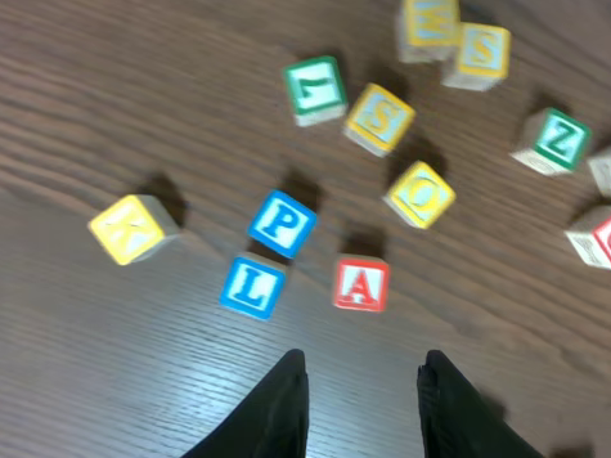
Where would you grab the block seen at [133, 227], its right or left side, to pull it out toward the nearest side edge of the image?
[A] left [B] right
[A] left
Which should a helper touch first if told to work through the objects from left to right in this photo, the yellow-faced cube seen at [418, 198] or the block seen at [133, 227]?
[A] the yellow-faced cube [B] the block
[B] the block
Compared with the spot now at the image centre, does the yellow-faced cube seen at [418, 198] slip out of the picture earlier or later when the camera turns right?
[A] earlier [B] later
[B] later
